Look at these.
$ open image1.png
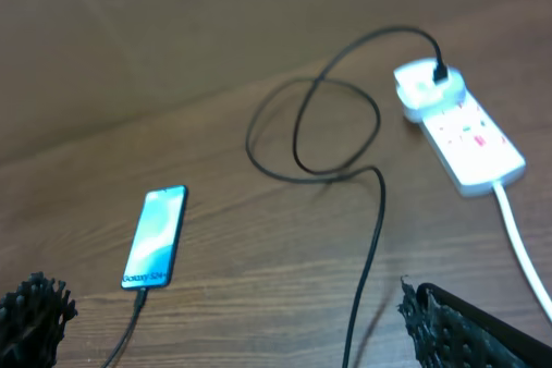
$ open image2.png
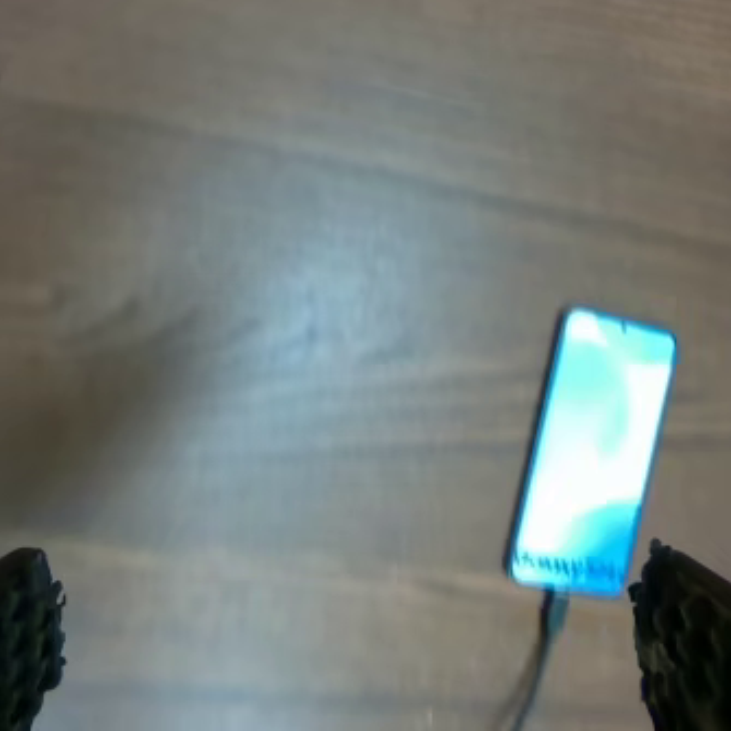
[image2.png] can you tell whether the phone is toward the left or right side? Right
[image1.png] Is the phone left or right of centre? Left
